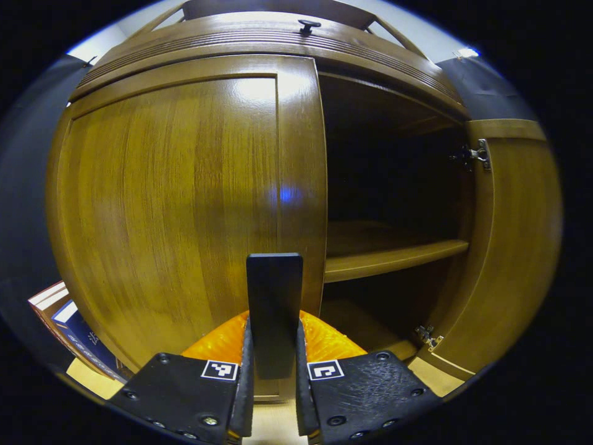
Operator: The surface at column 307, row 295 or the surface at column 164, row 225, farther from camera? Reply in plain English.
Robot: Of the surface at column 307, row 295 and the surface at column 164, row 225, the more remote from the camera is the surface at column 307, row 295.
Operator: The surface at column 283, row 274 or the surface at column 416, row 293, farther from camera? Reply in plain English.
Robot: Of the surface at column 283, row 274 and the surface at column 416, row 293, the more remote from the camera is the surface at column 416, row 293.
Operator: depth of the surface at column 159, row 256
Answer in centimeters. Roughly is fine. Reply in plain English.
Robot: The z-distance from the camera to the surface at column 159, row 256 is 12 cm.
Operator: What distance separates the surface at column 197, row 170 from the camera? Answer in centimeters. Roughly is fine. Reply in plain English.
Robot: The z-distance from the camera to the surface at column 197, row 170 is 11 cm.
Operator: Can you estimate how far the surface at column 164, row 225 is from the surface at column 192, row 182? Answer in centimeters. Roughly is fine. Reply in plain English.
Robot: The actual distance between the surface at column 192, row 182 and the surface at column 164, row 225 is close to 4 cm.
